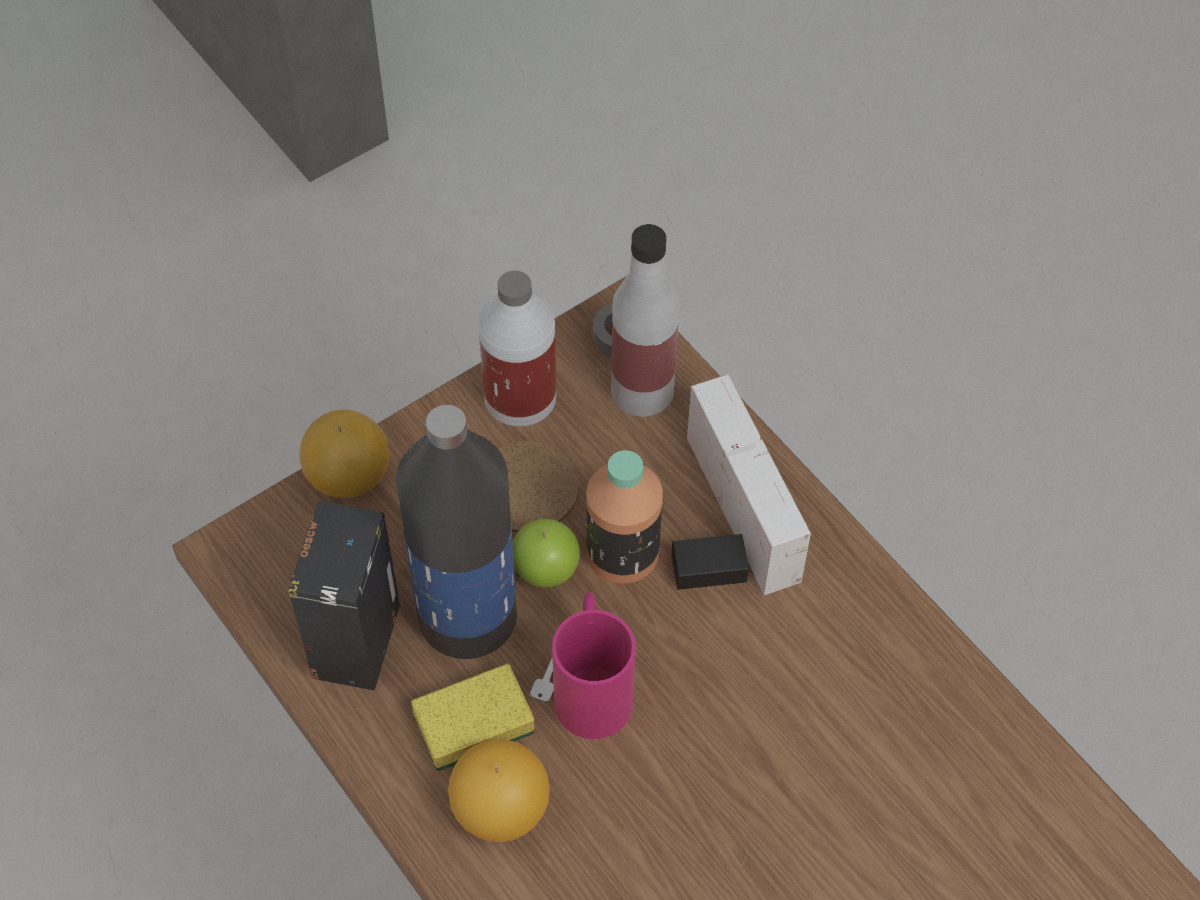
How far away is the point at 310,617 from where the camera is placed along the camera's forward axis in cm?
158.1

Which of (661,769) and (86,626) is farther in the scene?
(86,626)

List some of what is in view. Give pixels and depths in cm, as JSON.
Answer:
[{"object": "bottle", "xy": [458, 537], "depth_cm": 151.7}]

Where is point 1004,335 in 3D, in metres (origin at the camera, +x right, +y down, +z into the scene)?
(0.592, -0.168, 2.833)

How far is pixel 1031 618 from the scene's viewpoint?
258.1 cm

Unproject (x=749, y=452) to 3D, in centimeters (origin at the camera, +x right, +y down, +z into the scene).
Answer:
(13.2, 0.2, 170.7)

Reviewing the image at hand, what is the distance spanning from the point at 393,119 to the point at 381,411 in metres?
0.554

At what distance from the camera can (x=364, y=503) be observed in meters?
1.780

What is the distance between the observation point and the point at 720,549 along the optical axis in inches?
67.96

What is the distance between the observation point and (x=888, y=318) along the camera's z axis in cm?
284.8

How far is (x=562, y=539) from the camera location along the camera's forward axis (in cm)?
169.9

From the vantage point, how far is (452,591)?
159.1 cm

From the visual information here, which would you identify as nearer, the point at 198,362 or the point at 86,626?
the point at 86,626

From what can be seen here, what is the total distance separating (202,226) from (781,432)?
3.070 feet

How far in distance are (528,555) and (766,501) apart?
0.213 metres

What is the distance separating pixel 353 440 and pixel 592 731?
0.339 meters

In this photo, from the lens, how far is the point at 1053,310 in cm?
285.8

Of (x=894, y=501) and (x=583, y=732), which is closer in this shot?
(x=583, y=732)
